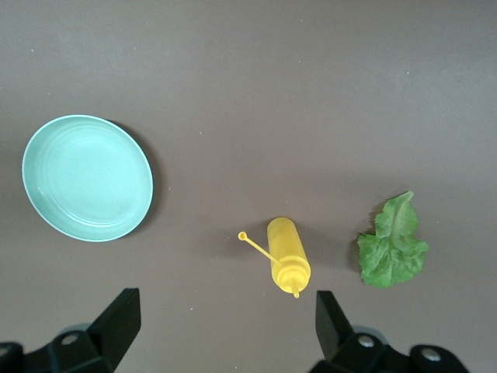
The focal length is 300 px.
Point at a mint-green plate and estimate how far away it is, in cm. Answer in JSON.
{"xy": [87, 175], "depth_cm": 47.5}
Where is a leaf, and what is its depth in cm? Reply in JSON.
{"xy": [390, 254], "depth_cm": 50.1}
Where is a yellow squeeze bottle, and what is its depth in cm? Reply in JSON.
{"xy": [290, 268], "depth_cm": 35.3}
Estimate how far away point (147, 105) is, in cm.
45.1
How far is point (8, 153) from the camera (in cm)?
47.1
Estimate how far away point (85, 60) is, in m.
0.435
